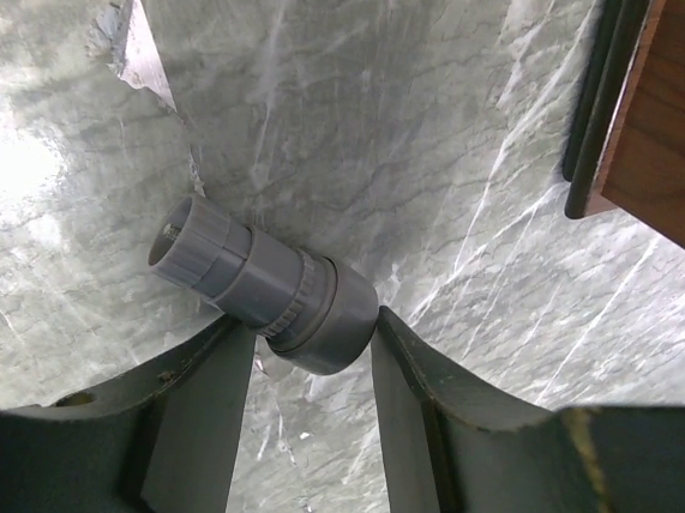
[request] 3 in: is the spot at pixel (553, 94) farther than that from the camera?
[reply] Yes
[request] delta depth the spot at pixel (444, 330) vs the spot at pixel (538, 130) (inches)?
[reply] 1.8
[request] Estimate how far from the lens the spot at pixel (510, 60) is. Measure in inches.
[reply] 5.1
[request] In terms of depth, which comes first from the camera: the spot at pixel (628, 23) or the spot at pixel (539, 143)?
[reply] spot at pixel (628, 23)
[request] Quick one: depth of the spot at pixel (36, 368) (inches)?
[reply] 5.3
